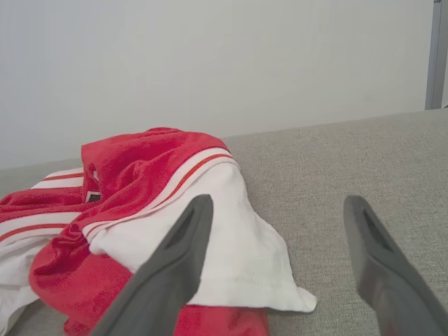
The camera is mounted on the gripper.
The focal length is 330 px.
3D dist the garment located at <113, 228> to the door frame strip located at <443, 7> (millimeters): 535
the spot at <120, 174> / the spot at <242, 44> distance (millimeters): 320
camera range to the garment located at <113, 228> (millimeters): 203
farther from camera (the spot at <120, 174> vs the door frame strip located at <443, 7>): door frame strip located at <443, 7>
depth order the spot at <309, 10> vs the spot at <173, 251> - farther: spot at <309, 10>
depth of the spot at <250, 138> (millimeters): 385
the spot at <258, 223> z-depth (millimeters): 193
